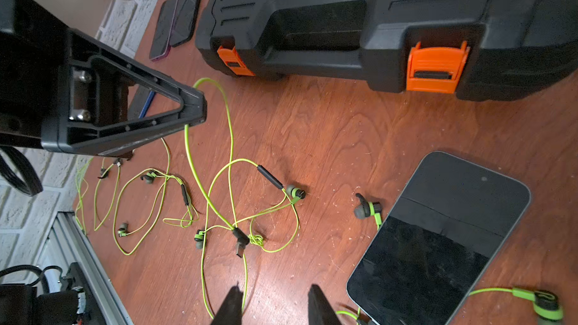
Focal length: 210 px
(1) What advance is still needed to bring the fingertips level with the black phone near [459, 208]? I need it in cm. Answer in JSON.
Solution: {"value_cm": 8.1}
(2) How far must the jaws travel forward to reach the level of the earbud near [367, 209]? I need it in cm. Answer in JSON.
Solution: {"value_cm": 10.3}
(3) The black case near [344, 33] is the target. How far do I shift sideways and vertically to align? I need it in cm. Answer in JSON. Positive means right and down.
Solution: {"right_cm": 6.7, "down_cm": -11.2}
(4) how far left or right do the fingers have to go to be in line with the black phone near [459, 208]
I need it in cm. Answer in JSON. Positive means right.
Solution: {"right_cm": 14.5}
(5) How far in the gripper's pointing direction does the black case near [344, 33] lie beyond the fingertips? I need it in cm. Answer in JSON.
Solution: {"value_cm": 19.1}
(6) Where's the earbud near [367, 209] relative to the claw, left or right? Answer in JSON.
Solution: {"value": "right"}
